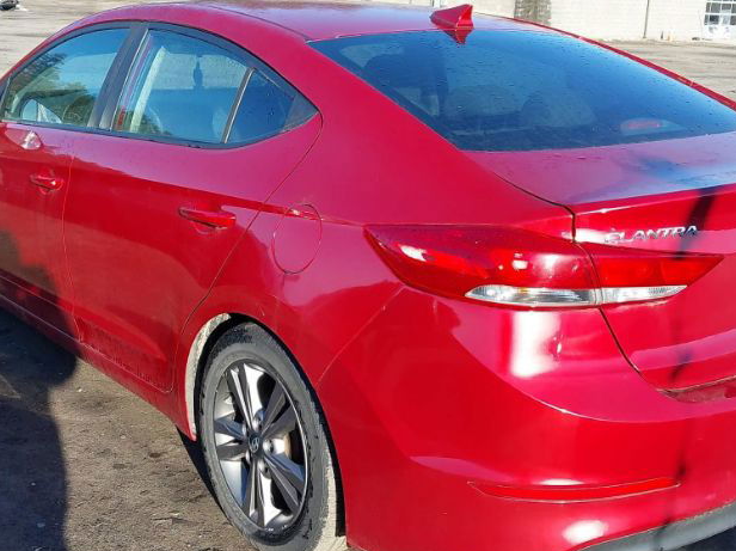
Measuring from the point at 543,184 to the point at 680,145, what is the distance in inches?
25.3

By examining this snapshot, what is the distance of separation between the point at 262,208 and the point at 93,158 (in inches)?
43.9

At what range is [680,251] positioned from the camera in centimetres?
229

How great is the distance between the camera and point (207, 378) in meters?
3.08

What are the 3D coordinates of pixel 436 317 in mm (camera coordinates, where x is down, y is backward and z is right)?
(100, -2294, 164)

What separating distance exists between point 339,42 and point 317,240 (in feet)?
2.77

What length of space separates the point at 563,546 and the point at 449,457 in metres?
0.34

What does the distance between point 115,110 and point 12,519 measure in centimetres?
153

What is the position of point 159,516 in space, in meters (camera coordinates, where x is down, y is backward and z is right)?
(0.82, -3.25, -0.71)

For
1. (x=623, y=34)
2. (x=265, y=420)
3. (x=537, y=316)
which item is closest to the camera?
(x=537, y=316)

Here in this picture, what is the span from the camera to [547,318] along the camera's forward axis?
2.21 metres

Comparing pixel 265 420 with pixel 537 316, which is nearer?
pixel 537 316

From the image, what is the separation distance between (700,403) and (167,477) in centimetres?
199

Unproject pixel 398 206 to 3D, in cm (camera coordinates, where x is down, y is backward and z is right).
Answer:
(-18, -243, 8)

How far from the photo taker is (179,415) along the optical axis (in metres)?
3.27

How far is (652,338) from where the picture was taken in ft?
7.58

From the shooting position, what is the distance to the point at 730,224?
7.79 feet

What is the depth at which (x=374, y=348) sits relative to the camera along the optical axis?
241 cm

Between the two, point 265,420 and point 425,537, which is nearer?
point 425,537

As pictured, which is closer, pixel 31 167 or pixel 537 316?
pixel 537 316

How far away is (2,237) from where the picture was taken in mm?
4322

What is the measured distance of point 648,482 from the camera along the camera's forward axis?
2.32 metres

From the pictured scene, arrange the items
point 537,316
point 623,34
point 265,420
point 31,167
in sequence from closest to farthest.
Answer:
point 537,316 → point 265,420 → point 31,167 → point 623,34
